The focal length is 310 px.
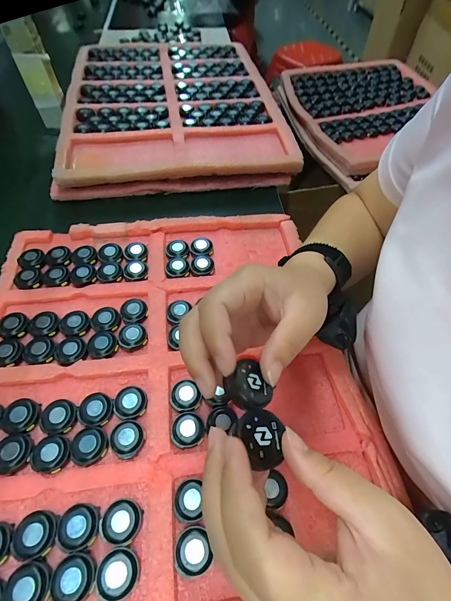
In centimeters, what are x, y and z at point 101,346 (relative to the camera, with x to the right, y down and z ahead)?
(-12.6, 4.7, 31.7)

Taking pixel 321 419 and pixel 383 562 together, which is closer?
pixel 383 562

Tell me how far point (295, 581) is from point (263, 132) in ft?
1.921

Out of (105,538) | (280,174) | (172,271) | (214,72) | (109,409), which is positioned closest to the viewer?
(105,538)

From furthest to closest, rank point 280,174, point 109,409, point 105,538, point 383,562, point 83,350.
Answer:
point 280,174, point 83,350, point 109,409, point 105,538, point 383,562

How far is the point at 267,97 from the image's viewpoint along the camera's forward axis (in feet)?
1.981

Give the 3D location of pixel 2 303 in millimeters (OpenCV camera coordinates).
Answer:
(-250, 3, 348)

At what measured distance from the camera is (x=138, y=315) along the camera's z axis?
1.115 ft

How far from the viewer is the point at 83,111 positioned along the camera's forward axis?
548mm

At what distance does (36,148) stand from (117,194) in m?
0.326

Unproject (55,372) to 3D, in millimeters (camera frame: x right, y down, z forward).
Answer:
(-166, 71, 301)

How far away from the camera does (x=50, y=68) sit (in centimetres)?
51.4

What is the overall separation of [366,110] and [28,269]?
2.868 feet

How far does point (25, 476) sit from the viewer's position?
258mm

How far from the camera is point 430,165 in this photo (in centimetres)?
23.6

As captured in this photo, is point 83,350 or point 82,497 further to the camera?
point 83,350

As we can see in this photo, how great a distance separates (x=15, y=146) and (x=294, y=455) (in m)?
0.814

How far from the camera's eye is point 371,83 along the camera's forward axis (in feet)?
2.860

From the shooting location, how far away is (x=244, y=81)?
25.56 inches

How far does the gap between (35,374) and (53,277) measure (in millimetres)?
119

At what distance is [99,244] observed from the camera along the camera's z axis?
0.420 metres

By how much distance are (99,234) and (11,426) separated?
246mm

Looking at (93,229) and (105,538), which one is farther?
(93,229)
